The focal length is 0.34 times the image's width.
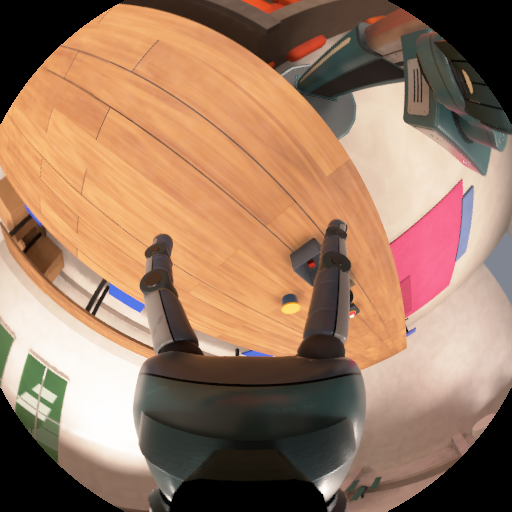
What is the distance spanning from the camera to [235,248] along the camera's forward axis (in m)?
0.631

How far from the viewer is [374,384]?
3402 millimetres

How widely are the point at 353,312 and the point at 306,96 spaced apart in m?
1.282

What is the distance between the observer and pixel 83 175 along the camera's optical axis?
1.246 feet

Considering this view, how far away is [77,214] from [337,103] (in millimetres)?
1466

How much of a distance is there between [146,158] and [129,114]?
16.9cm

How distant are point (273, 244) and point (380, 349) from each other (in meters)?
2.660

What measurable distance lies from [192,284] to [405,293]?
3352 millimetres

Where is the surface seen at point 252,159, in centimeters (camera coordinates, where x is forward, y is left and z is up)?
(43.0, 1.0, 26.8)

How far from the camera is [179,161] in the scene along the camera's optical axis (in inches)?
16.53

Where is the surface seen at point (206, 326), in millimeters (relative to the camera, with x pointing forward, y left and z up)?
(1038, 324, -461)

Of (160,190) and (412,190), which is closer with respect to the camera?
(160,190)

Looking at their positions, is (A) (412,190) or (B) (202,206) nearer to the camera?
(B) (202,206)

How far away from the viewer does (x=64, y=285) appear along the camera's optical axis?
6.040 feet

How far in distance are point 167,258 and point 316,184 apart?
499mm

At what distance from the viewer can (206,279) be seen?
73.9cm

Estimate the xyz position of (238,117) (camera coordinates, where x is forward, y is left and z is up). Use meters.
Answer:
(0.350, 0.046, 0.362)

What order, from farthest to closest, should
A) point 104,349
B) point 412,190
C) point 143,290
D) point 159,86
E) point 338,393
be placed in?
point 104,349 → point 412,190 → point 159,86 → point 143,290 → point 338,393

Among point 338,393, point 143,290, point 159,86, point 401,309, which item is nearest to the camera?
point 338,393

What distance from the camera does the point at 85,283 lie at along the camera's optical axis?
6.712 feet

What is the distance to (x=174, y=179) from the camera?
0.454 metres

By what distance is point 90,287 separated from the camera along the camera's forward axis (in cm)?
211.0

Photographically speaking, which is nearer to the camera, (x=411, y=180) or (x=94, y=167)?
(x=94, y=167)
